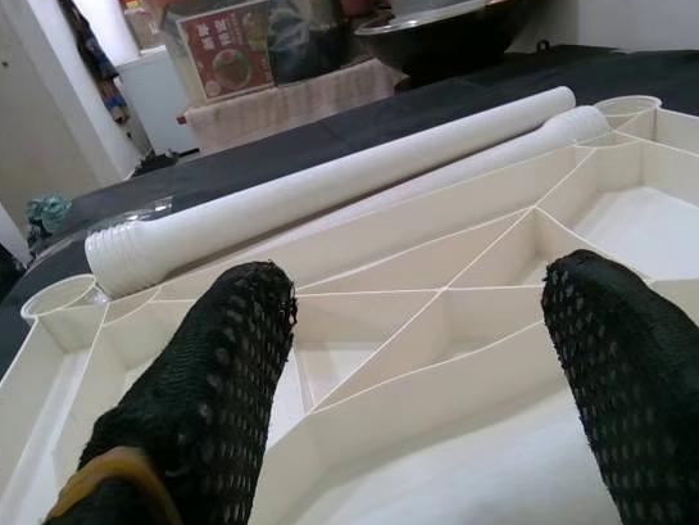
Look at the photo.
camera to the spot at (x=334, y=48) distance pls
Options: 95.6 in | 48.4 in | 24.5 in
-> 48.4 in
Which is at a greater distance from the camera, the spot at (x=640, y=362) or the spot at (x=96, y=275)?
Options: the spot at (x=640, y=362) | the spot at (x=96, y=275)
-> the spot at (x=96, y=275)
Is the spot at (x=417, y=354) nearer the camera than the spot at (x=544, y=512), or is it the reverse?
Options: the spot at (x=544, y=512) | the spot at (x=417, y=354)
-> the spot at (x=544, y=512)
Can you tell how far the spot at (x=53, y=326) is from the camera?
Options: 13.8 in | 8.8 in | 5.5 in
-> 13.8 in
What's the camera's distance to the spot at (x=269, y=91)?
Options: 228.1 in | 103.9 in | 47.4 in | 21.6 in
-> 47.4 in
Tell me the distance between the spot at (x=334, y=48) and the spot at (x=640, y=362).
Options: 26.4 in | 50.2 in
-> 50.2 in
